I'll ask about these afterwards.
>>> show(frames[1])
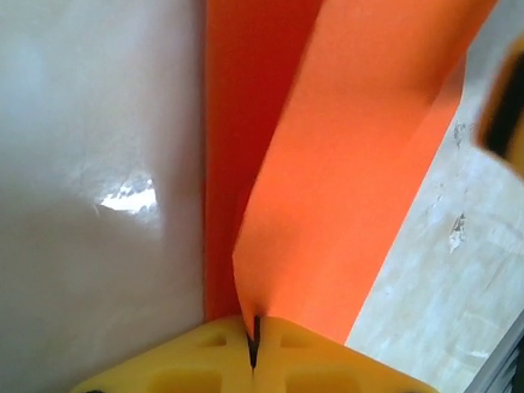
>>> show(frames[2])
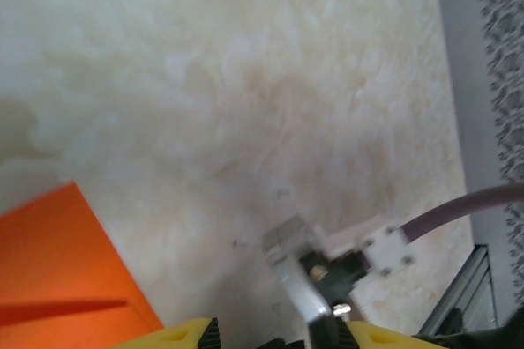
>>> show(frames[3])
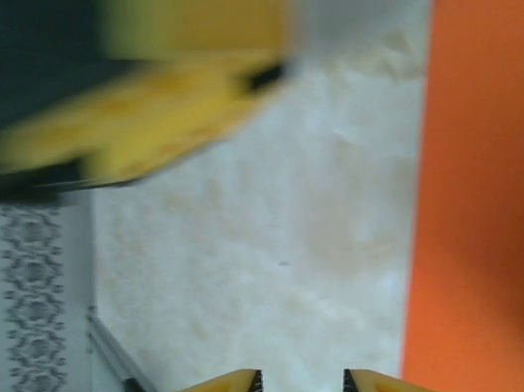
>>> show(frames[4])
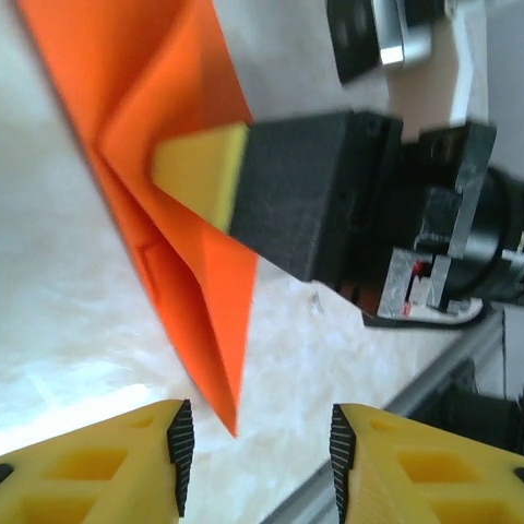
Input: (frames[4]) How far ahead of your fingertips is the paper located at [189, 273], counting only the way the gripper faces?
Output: about 9 cm
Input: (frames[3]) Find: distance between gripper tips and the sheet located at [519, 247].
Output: about 8 cm
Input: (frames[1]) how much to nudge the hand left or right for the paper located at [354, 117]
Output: right 2 cm
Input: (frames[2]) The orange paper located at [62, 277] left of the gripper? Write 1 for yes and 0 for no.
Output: 1
